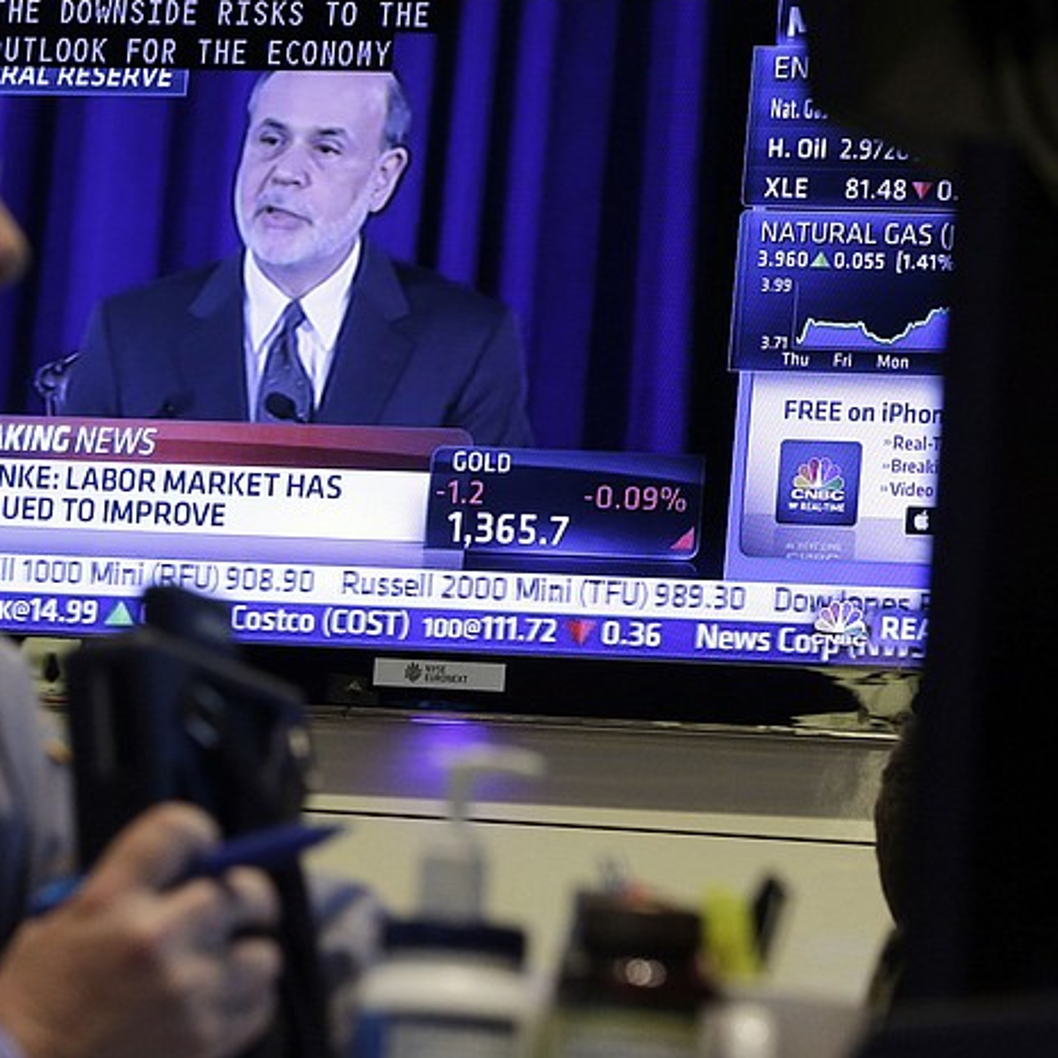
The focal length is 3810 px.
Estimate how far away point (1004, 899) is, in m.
1.48
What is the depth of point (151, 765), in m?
1.56
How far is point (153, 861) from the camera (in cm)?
152.5
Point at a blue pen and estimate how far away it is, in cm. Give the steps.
Location: (215, 858)
Opposite edges: (28, 902), (342, 829)
Size in the image = √((342 - 28)² + (902 - 829)²) = 322 px
Actual size ≈ 13.0 cm
Depth = focal length · actual size / size in the image = 3810 · 13.0 / 322 = 153.8 cm
